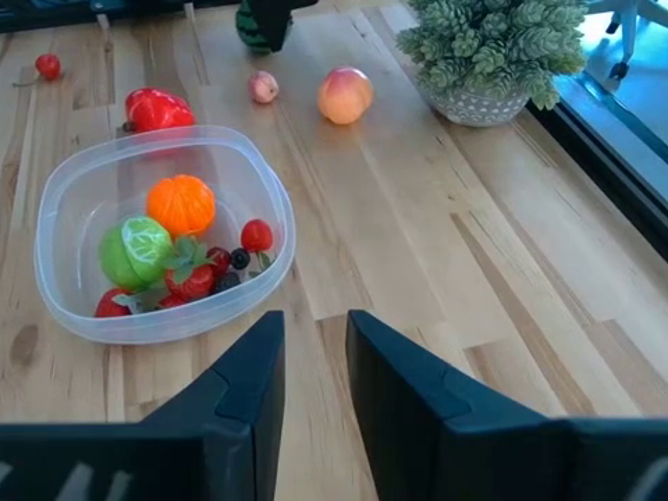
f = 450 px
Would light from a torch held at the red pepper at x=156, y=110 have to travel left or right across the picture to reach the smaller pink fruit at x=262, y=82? right
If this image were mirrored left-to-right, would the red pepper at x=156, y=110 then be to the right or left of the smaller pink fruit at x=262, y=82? right
